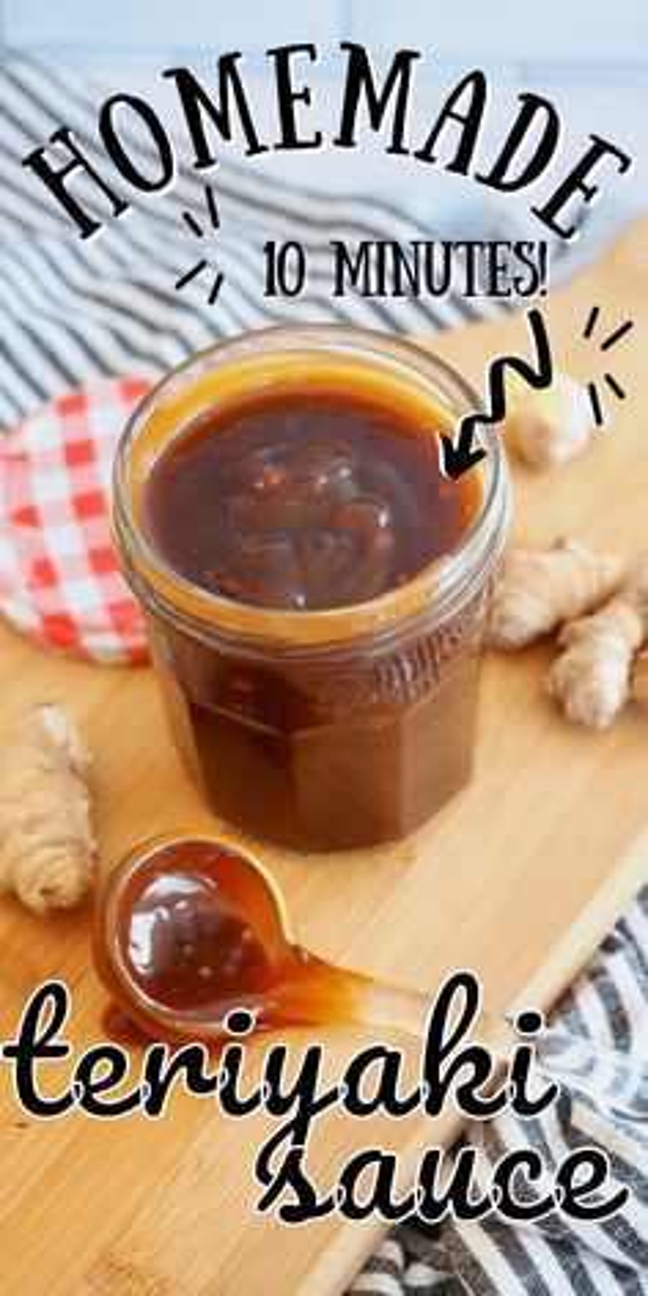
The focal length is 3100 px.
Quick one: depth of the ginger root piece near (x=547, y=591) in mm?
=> 708 millimetres
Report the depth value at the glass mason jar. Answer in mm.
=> 626 millimetres
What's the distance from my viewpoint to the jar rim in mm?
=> 616 millimetres
